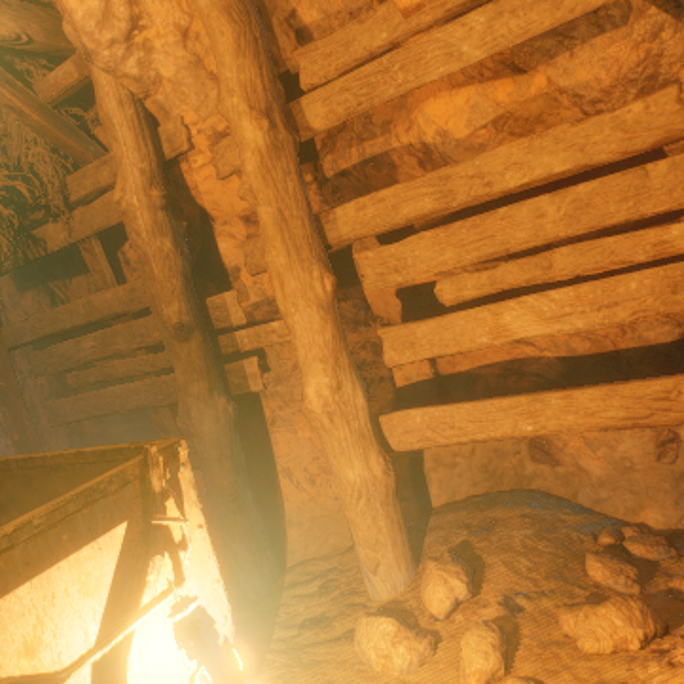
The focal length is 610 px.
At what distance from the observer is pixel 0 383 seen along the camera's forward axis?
5.61 m

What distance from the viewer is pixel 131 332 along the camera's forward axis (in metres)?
4.82

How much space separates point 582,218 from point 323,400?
5.67 feet

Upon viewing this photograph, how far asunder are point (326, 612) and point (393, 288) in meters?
2.15

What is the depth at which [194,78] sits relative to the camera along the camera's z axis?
13.1 ft

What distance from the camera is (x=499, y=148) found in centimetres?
318

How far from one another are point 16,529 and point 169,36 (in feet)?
11.3

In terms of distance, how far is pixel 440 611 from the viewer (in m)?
3.37

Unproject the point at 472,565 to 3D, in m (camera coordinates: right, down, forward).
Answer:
(0.74, 1.27, 3.68)

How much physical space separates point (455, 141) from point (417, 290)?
3.61 feet

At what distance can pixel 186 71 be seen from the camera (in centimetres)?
397

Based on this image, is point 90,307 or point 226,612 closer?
point 226,612

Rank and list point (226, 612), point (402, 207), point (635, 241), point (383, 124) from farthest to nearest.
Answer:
point (383, 124) > point (402, 207) > point (635, 241) > point (226, 612)

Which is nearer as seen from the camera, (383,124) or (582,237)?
(582,237)

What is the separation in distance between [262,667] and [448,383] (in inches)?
82.9

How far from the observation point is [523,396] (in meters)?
3.45

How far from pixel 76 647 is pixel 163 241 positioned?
9.48 feet

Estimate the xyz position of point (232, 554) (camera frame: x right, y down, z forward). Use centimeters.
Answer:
(-81, 150, 443)

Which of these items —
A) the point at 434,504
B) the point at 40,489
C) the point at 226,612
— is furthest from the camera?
the point at 434,504

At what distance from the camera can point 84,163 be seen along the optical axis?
478 cm

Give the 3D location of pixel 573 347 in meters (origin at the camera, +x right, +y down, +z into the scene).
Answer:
(1.40, 0.02, 3.84)

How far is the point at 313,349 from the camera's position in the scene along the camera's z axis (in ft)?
12.0

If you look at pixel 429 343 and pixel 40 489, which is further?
pixel 429 343
